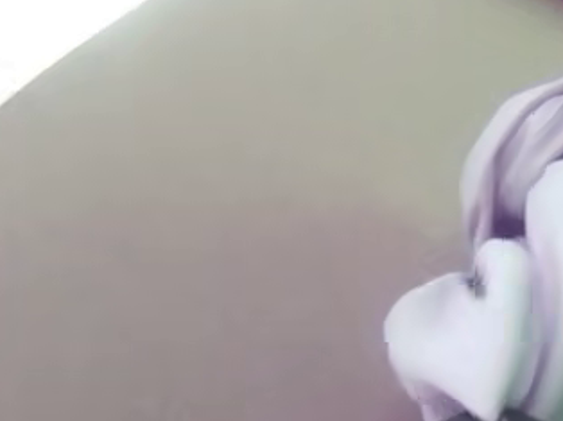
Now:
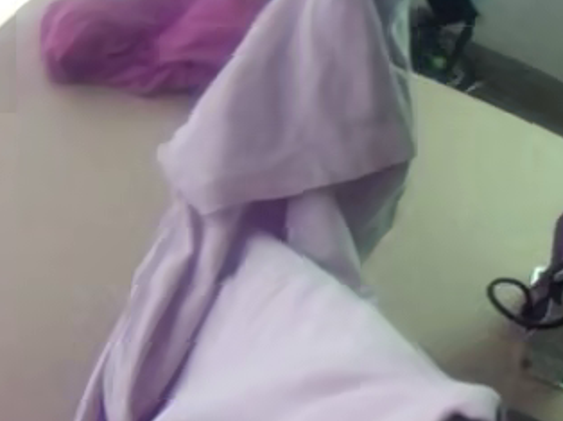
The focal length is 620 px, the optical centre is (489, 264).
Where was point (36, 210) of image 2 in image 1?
[460, 72]
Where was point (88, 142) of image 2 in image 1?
[519, 26]
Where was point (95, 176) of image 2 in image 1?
[526, 63]
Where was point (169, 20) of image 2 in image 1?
out of view
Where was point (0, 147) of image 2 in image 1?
out of view
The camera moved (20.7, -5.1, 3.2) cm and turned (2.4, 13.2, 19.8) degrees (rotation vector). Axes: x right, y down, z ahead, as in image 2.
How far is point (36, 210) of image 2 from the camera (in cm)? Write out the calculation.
Same point in image 1: (460, 72)
Lens distortion: too large to triangulate
Estimated depth ≈ 41.7 cm
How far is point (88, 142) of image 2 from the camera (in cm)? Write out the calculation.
Same point in image 1: (519, 26)
Lens distortion: too large to triangulate
Estimated depth ≈ 47.1 cm
